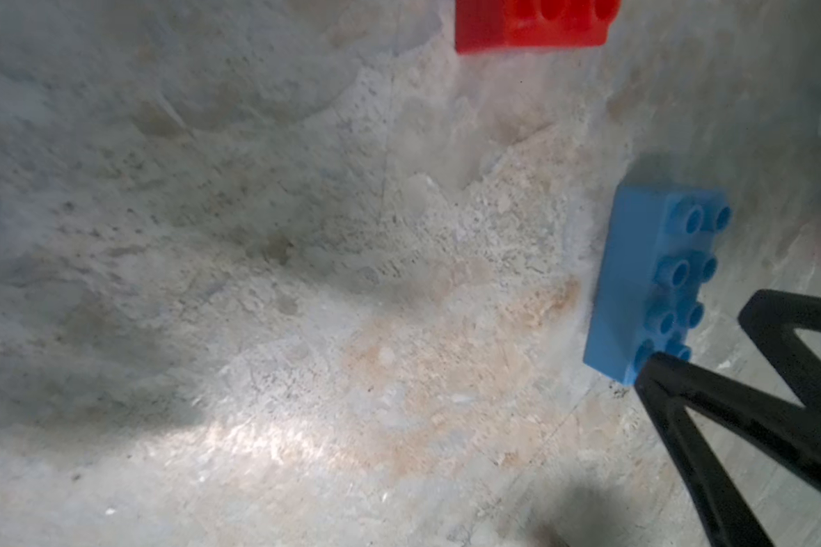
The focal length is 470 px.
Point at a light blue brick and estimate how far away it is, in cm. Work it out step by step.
Position in the image: (659, 263)
Edge pixels: (599, 273), (698, 293)
Size in pixels = sqrt((698 - 599)**2 + (293 - 273)**2) = 101 px
Physical size ~ 3.4 cm
Distance = focal length * physical size / size in pixels = 470 * 3.4 / 101 = 15.8 cm
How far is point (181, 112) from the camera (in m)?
0.094
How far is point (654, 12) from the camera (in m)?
0.142
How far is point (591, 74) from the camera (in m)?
0.138
